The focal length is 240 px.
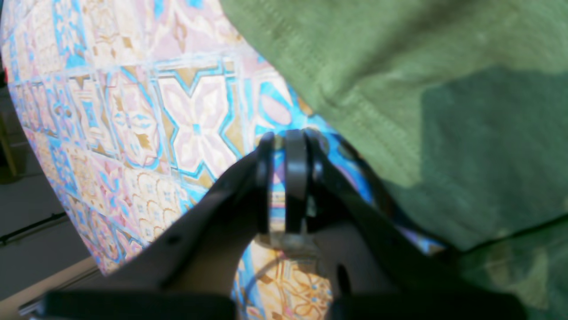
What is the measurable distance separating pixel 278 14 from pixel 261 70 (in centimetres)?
2.3

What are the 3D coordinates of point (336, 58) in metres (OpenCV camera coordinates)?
(0.016, -0.035, 0.082)

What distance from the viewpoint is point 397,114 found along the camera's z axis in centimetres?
8.0

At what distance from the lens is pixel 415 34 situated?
68mm

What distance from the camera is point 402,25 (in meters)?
0.068

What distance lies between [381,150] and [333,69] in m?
0.033

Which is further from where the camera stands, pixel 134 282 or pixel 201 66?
pixel 201 66

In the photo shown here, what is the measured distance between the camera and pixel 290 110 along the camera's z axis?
0.102 m

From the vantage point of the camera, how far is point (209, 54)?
0.112 meters

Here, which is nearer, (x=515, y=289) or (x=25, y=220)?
(x=515, y=289)

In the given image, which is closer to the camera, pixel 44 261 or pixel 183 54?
pixel 183 54

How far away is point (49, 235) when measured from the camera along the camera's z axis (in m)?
2.035

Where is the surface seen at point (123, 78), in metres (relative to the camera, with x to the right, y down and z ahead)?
(-0.108, -0.055, 0.157)

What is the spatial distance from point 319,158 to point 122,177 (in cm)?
20.7

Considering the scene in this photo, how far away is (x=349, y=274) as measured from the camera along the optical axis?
0.072 metres

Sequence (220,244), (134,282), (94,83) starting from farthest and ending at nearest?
(94,83), (220,244), (134,282)

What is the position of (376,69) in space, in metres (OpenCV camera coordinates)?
(0.028, -0.030, 0.077)

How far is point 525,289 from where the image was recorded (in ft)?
0.252

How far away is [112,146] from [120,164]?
0.054 feet

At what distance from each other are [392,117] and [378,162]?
1.6 centimetres

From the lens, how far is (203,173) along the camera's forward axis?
14.8cm

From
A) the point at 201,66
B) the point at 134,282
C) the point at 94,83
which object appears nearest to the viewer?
the point at 134,282
